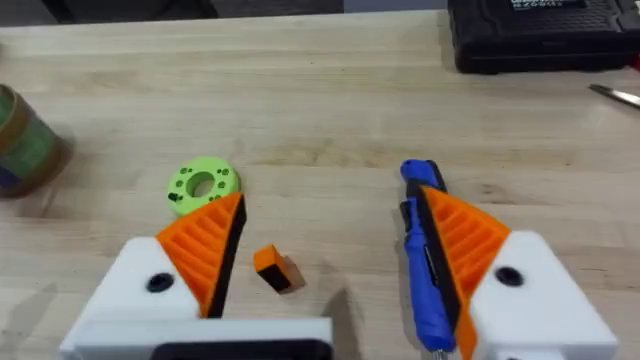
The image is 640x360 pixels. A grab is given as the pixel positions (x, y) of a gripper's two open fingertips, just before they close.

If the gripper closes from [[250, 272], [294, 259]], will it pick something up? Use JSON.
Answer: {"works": true}

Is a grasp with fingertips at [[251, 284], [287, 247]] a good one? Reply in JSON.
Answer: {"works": true}

